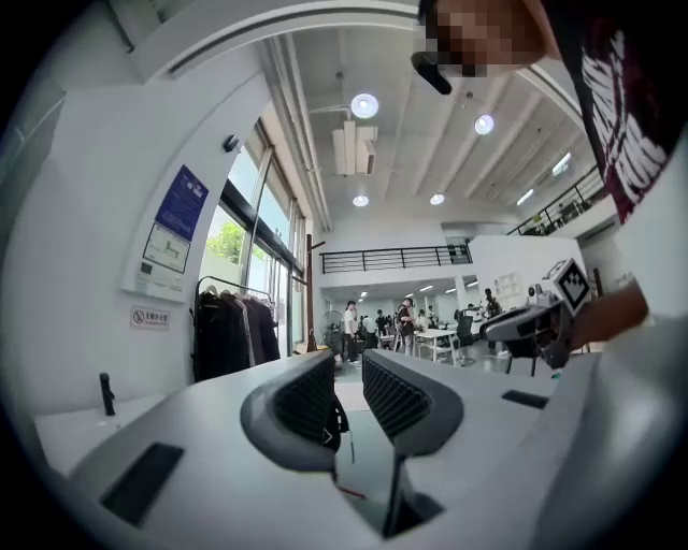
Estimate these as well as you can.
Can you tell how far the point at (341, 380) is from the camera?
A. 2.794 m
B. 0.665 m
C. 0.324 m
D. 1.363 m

A

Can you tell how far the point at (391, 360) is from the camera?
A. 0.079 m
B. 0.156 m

A

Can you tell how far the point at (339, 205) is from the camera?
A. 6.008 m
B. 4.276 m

A

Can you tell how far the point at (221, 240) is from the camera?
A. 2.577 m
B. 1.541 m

B

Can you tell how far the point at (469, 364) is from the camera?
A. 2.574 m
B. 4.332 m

A

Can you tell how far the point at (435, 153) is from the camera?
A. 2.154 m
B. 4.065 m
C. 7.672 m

B

